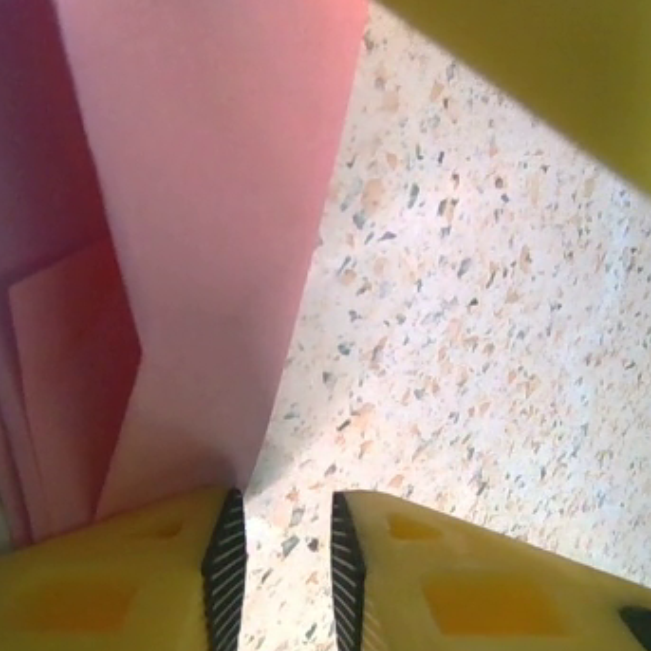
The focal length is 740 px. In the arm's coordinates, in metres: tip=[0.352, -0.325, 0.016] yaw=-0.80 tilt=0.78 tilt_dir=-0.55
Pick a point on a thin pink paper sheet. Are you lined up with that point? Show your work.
Thin pink paper sheet: pixel (207, 40)
Going straight down, the gripper lands at: (248, 500)
Error right in the picture ≈ -0.007 m
Error up in the picture ≈ 0.059 m
Picture right, in the arm's axes = (cos(yaw), sin(yaw)) = (cos(-0.80), sin(-0.80)) = (0.697, -0.717)
Picture up, in the arm's axes = (-sin(yaw), cos(yaw)) = (0.717, 0.697)
Move = error right × picture right + error up × picture up = -0.007 × (0.697, -0.717) + 0.059 × (0.717, 0.697) = (0.037, 0.046) m
Target = tip + move = (0.352, -0.325) + (0.037, 0.046) = (0.389, -0.279) m
Distance to move = √(0.037² + 0.046²) = 0.059 m
Lined up (within 0.02 m)? 0.059 ≥ 0.02, so no
